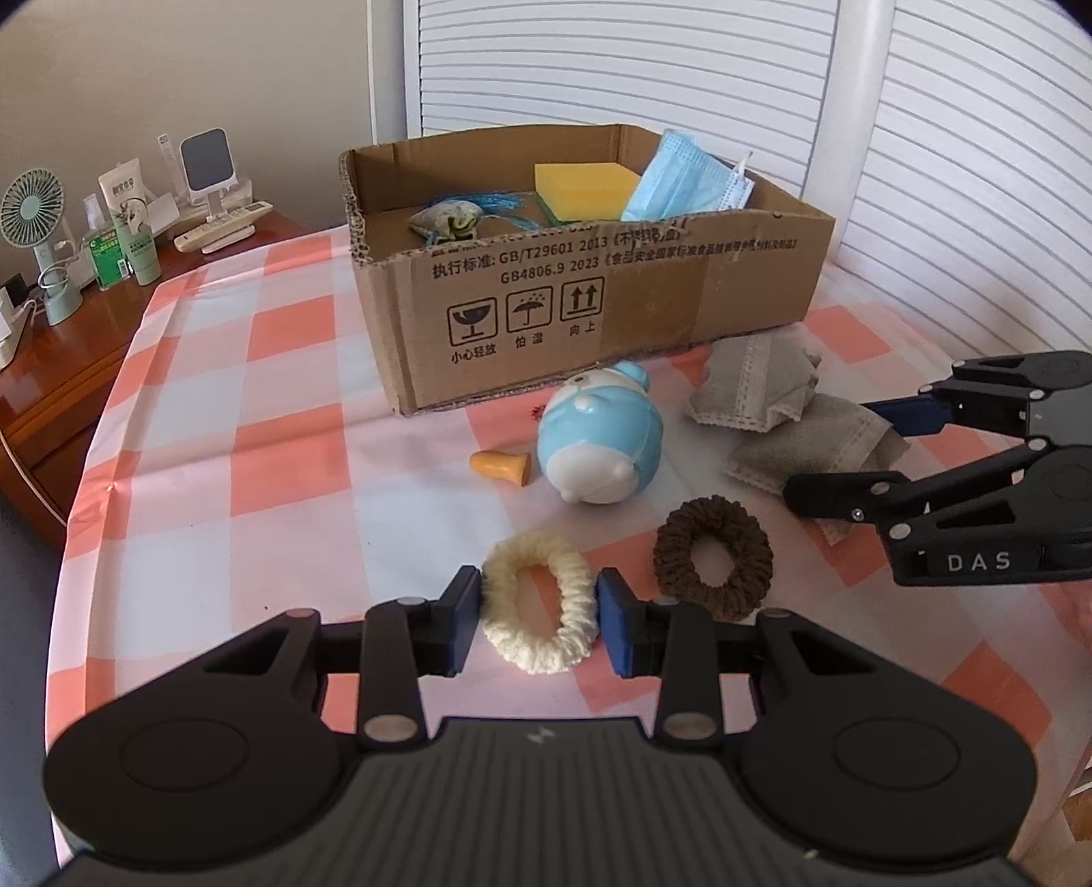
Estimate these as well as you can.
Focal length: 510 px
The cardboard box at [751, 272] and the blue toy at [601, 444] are 0.141 meters apart.
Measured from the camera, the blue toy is 0.162 meters away.
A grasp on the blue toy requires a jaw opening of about 0.045 meters.
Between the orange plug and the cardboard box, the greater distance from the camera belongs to the cardboard box.
